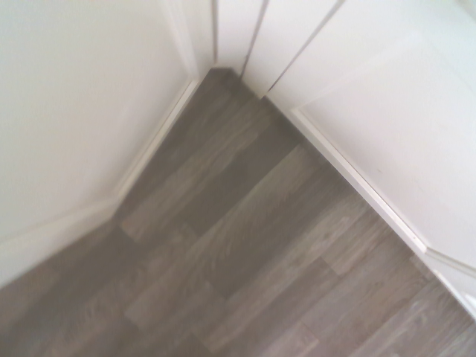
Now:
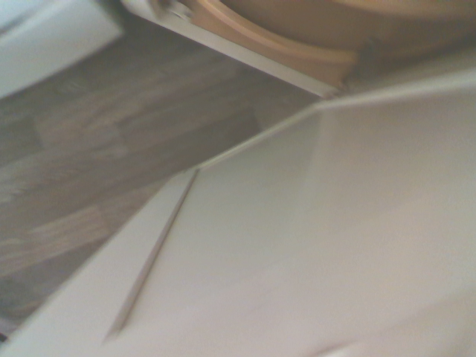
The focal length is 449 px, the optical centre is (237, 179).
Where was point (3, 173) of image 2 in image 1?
out of view
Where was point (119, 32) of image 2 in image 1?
out of view
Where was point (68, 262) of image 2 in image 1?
[39, 319]
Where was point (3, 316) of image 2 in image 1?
out of view
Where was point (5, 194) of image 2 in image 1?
out of view
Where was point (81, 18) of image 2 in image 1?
out of view
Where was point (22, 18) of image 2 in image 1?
out of view
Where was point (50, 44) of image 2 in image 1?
out of view
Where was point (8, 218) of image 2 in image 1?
out of view
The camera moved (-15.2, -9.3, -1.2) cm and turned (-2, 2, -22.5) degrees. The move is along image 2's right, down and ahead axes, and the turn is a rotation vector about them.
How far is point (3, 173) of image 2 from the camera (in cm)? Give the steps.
Same point in image 1: out of view, so can't triangulate
Depth ~ 85.4 cm
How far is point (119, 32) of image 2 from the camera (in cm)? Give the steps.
Same point in image 1: out of view, so can't triangulate
Depth ~ 75.6 cm
